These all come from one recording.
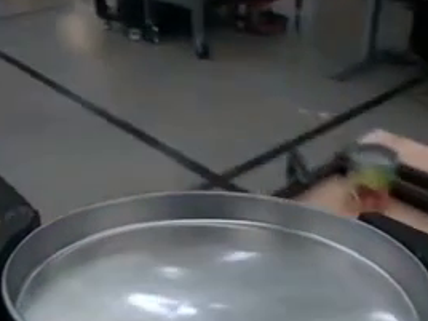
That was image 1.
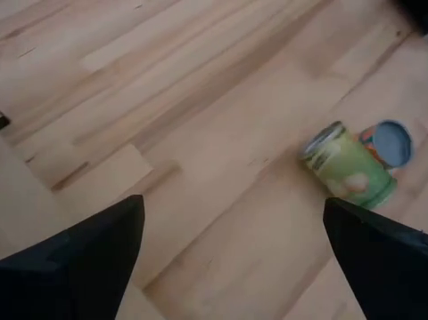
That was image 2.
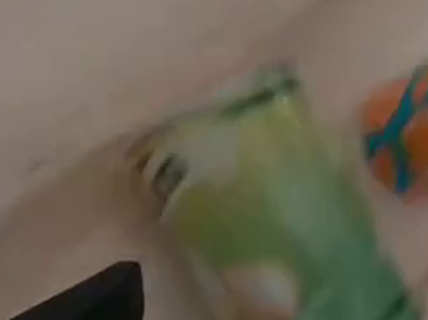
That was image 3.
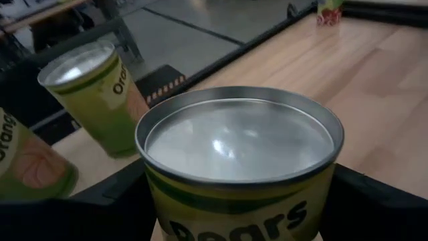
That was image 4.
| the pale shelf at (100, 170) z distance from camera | 22 cm |
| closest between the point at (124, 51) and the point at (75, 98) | the point at (75, 98) |
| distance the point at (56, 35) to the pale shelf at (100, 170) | 308 cm |
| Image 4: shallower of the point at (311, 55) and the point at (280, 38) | the point at (311, 55) |
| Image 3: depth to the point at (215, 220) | 18 cm |
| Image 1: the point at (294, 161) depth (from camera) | 85 cm |
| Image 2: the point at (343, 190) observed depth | 34 cm |
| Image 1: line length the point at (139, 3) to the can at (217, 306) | 464 cm |
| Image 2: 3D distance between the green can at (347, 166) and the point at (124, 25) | 33 cm |
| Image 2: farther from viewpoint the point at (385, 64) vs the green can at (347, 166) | the point at (385, 64) |
